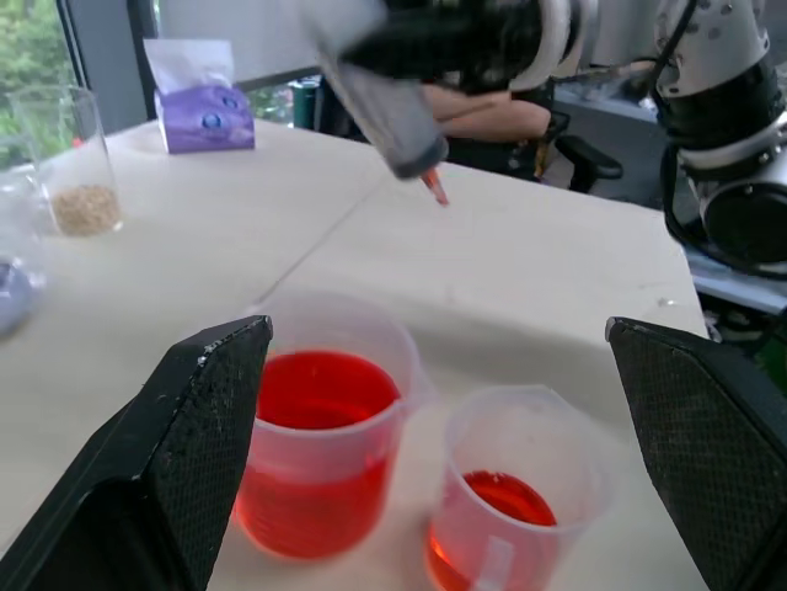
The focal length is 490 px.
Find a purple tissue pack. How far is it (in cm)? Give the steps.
Pixel: (205, 117)
Edge pixels: (160, 121), (251, 115)
Size in the image = √((251 - 160)² + (121 - 115)²) = 91 px
True size ≈ 11.5 cm
Depth = focal length · true size / size in the image = 490 · 11.5 / 91 = 61.9 cm
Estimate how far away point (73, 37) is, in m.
0.83
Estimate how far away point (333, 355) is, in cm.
26.2
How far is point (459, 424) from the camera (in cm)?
24.5
